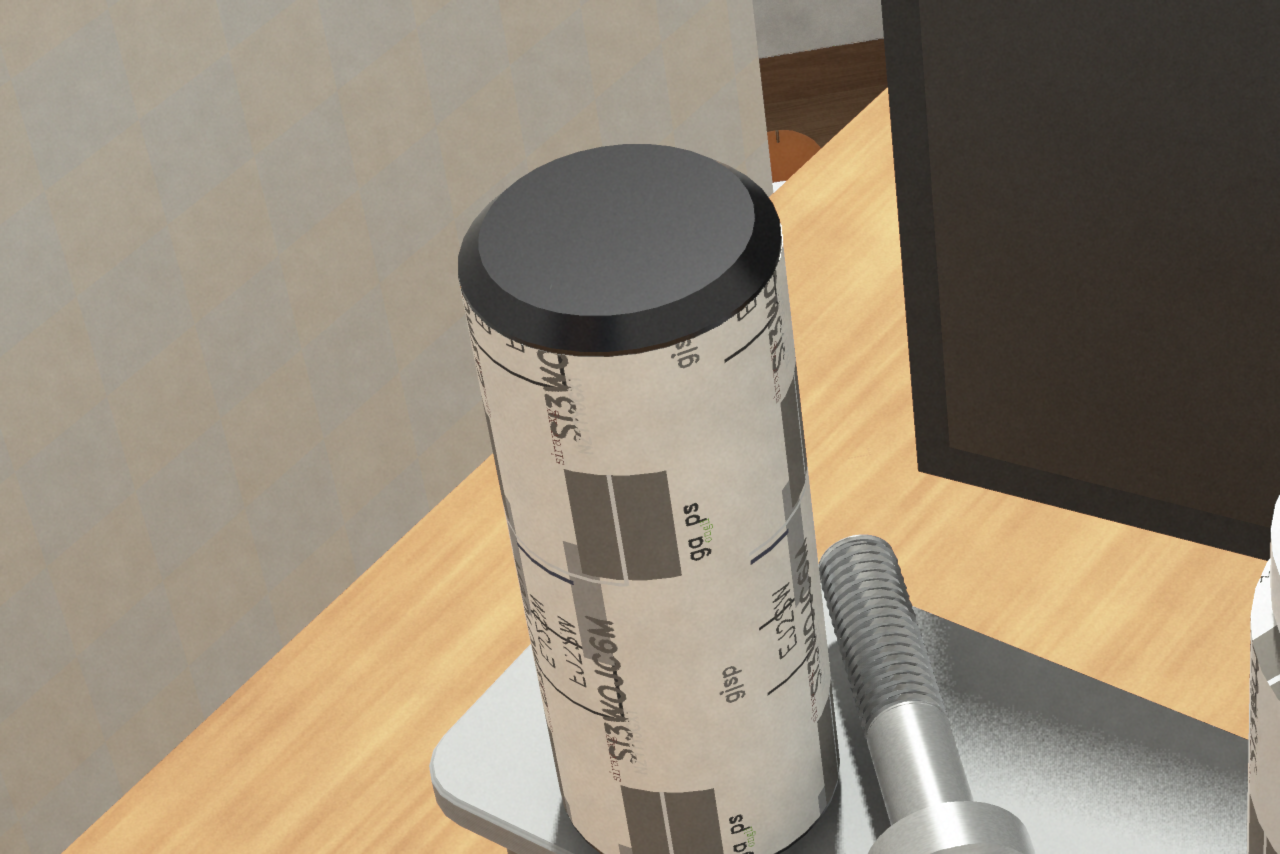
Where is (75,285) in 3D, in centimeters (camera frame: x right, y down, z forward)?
(-20.5, -5.1, 113.2)

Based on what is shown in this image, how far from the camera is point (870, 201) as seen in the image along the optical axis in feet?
3.244

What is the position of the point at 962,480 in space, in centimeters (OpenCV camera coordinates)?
(7.6, 1.3, 73.4)

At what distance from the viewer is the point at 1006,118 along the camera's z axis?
25.79 inches

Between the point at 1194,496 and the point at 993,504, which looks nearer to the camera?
the point at 1194,496

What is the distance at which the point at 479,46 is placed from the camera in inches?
50.29

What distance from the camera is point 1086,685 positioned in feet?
1.965

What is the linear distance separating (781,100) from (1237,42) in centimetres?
186.5

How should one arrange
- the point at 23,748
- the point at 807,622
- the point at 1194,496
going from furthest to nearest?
the point at 23,748 → the point at 1194,496 → the point at 807,622

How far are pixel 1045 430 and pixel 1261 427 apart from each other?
5.3cm

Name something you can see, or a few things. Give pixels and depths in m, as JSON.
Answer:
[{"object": "bolt", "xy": [905, 711], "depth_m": 0.568}]

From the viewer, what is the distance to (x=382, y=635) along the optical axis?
86.7 cm

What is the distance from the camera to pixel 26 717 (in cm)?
119.0

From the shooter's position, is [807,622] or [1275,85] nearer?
[807,622]

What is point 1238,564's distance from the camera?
33.41 inches

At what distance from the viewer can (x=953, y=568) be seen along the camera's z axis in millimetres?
860

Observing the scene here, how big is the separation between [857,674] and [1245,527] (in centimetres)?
15.2

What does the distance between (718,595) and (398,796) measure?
314 mm
